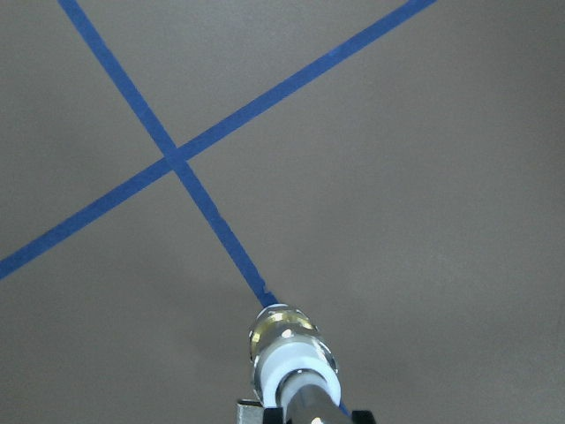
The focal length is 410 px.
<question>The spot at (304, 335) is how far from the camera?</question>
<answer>About 21.4 centimeters</answer>
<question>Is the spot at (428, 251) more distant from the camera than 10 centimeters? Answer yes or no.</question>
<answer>Yes</answer>
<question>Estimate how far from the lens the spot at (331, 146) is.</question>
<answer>About 27.2 centimeters</answer>
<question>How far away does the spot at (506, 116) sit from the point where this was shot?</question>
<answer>About 28.0 centimeters</answer>
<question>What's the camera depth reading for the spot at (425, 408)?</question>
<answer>About 27.2 centimeters</answer>
